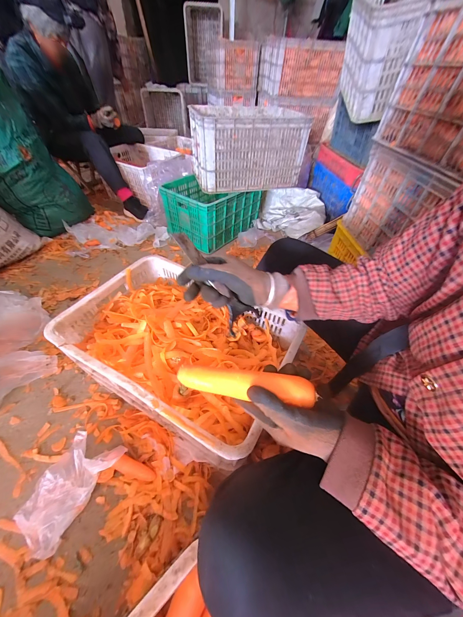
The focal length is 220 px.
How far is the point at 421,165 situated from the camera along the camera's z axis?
522 millimetres

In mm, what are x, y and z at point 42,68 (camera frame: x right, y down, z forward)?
(-1010, -1287, 1172)

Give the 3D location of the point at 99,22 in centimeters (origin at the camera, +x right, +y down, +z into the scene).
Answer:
(-88.3, -191.3, 146.2)

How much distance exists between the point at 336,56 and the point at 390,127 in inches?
54.86

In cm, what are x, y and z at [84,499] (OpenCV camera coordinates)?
(-32.9, 42.8, 49.0)

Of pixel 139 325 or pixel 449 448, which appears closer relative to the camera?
pixel 449 448

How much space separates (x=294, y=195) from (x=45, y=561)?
170.7 centimetres

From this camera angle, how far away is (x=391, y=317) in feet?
1.14

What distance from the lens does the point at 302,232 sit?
1.17m

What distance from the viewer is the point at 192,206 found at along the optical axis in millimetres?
1014

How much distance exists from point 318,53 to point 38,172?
5.848 feet

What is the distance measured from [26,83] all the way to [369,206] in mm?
1801

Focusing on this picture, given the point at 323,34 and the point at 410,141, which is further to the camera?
the point at 323,34

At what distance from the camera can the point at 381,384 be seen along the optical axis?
31.5 centimetres

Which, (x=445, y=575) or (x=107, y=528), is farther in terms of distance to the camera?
(x=107, y=528)

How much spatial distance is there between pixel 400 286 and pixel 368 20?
3.359 feet

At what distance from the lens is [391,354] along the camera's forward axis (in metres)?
0.32

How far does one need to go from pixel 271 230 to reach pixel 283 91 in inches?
39.83

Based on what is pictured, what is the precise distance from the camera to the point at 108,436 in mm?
595

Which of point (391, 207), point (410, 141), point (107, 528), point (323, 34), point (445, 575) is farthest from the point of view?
point (323, 34)

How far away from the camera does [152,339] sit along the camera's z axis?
1.697 ft

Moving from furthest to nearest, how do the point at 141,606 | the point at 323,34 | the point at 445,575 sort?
the point at 323,34 → the point at 141,606 → the point at 445,575

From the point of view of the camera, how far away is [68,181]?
4.064 feet
